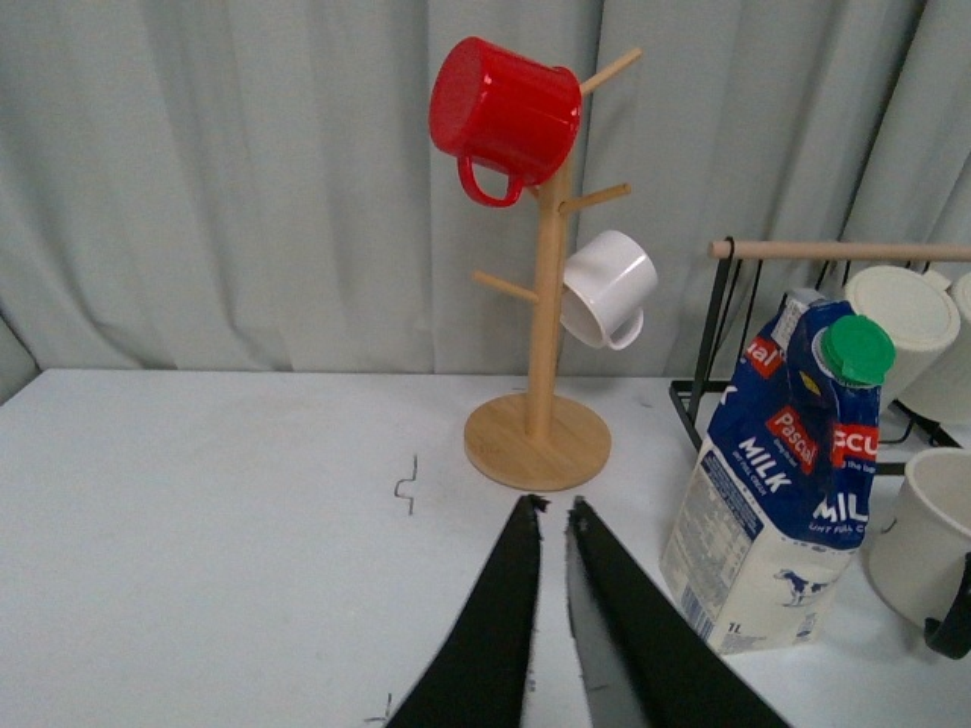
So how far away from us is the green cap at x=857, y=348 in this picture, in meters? 0.261 meters
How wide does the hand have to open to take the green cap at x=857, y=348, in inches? 1.1 inches
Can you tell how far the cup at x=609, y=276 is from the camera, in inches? 17.4 inches
